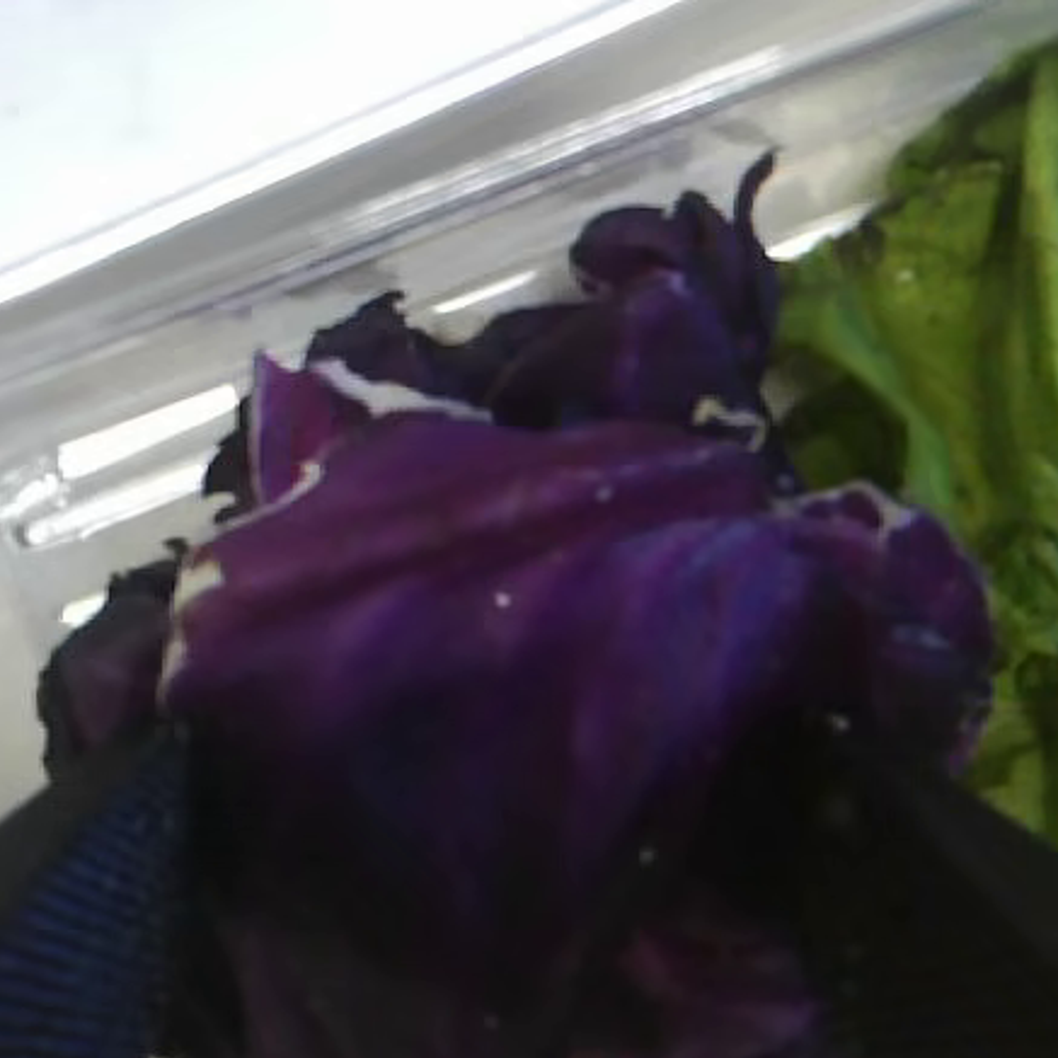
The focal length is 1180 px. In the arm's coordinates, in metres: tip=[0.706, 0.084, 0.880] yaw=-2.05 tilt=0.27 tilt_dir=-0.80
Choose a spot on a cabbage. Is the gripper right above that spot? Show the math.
Cabbage: pixel (531, 727)
Where the gripper would land: (497, 799)
Offset right in the picture ≈ 0.002 m
Offset up in the picture ≈ 0.012 m
Picture right, in the arm's axes = (cos(yaw), sin(yaw)) = (cos(-2.05), sin(-2.05)) = (-0.461, -0.887)
Picture up, in the arm's axes = (-sin(yaw), cos(yaw)) = (0.887, -0.461)
Move = offset right * picture right + offset up * picture up = 0.002 * (-0.461, -0.887) + 0.012 * (0.887, -0.461) = (0.010, -0.007) m
Target = tip + move = (0.706, 0.084) + (0.010, -0.007) = (0.716, 0.077) m
Length of the move = sqrt(0.010^2 + (-0.007)^2) = 0.012 m
Lined up (within 0.02 m)? 0.012 < 0.02, so yes
